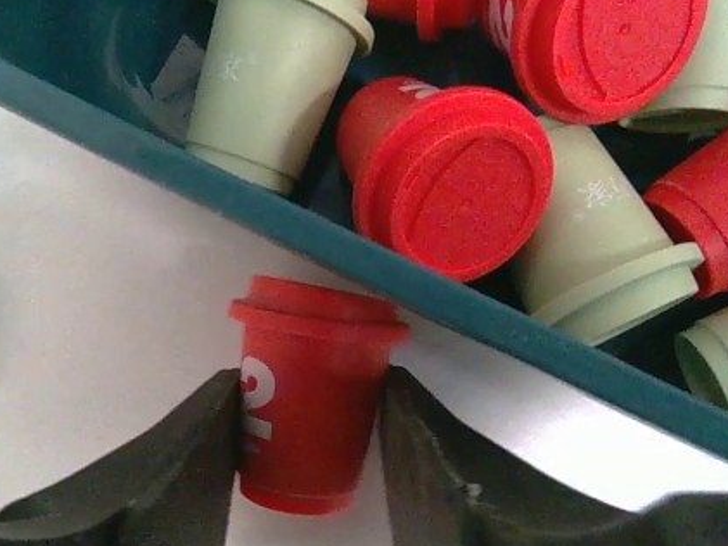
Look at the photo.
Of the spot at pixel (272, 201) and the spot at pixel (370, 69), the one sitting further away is the spot at pixel (370, 69).
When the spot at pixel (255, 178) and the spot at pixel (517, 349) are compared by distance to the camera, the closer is the spot at pixel (517, 349).
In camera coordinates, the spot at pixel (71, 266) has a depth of 15 centimeters.
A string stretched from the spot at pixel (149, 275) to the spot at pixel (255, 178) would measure 4 centimeters.
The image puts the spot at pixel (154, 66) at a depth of 16 centimeters.
